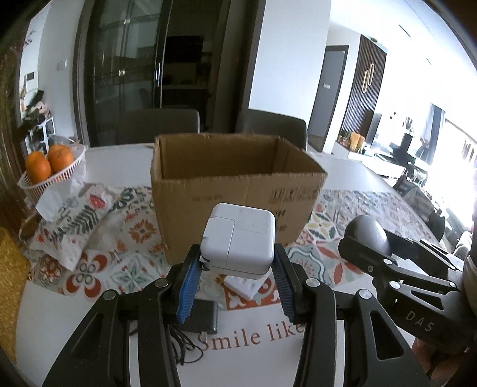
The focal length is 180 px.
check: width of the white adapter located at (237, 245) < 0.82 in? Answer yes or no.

no

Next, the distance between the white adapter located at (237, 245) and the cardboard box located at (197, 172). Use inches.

About 9.9 in.

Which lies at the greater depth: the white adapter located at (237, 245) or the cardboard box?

The cardboard box is the more distant one.

